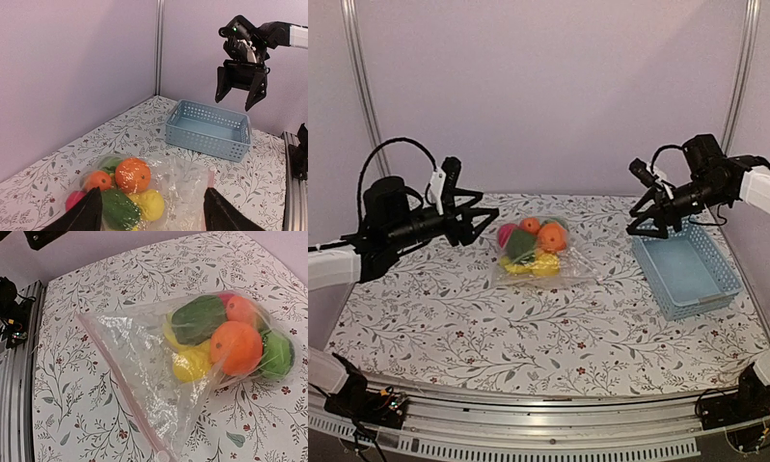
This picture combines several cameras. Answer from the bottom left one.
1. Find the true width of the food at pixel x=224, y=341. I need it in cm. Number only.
7.2
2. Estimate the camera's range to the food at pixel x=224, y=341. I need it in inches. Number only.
10.8
